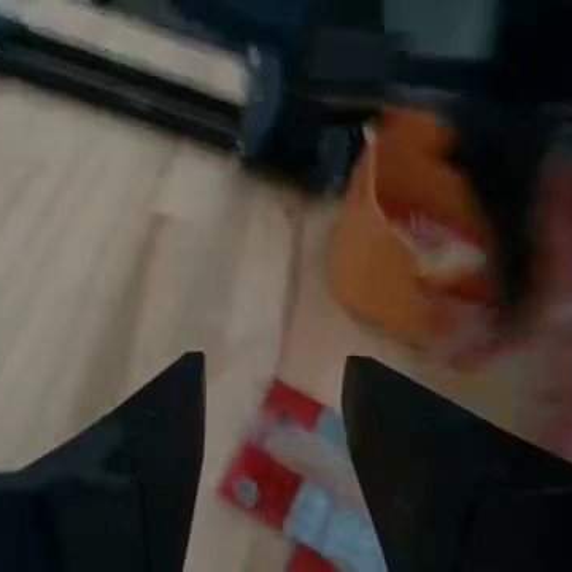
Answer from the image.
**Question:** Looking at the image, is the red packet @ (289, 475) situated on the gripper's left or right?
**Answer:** right

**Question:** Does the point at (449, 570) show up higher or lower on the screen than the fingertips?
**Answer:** lower

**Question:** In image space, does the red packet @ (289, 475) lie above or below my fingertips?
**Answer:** below

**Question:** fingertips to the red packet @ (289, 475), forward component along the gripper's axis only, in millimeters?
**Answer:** approx. 199 mm

